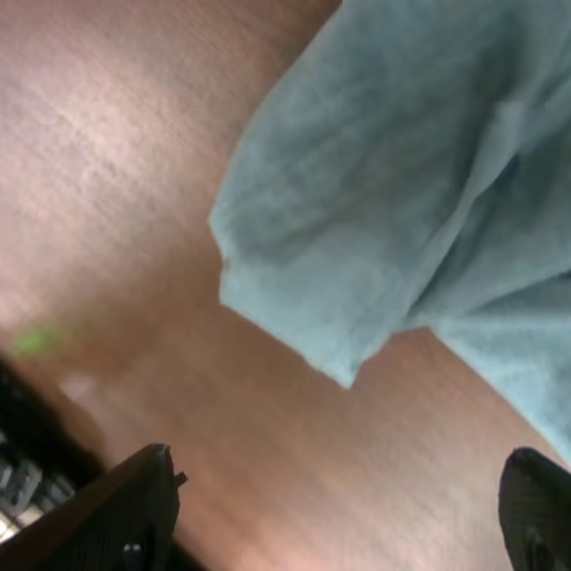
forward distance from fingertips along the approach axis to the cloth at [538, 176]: 4.3 inches
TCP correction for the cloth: 2.8 inches right, then 1.2 inches up
